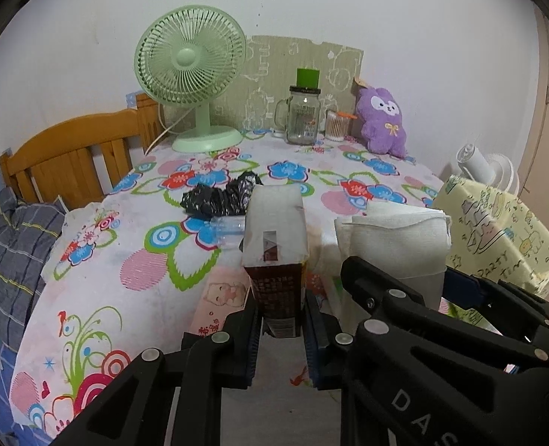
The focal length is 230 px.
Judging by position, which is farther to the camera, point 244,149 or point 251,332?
point 244,149

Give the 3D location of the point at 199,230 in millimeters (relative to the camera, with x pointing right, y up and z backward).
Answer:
(-88, -8, -261)

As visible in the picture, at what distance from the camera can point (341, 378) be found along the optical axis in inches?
2.25

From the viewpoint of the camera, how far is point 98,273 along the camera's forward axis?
19.5 centimetres

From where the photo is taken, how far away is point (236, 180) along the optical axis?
0.274m

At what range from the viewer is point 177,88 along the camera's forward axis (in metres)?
0.348

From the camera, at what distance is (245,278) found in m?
0.200

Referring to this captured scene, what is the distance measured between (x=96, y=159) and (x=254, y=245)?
0.821 m

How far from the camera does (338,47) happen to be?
49.0 centimetres

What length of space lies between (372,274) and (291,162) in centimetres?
36.2

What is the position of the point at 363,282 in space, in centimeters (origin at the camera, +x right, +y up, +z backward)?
(4.0, -2.6, -9.5)

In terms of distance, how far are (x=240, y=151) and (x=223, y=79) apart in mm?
162

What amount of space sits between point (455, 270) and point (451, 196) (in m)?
0.133

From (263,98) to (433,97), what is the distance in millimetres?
579

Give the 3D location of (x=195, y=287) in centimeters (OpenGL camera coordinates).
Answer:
(-7.3, -5.8, -19.7)

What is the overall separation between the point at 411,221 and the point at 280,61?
0.604 m

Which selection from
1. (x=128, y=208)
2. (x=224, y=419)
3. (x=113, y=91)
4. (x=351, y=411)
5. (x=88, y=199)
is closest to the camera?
(x=351, y=411)

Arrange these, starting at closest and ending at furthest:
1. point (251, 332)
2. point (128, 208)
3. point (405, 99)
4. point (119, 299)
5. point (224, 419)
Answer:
point (251, 332) → point (224, 419) → point (119, 299) → point (128, 208) → point (405, 99)

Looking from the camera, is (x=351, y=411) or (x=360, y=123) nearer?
(x=351, y=411)

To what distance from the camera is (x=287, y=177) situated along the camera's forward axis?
0.381 meters

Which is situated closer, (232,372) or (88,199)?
(232,372)

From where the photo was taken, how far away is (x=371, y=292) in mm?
86

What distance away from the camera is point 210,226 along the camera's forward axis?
0.267 metres
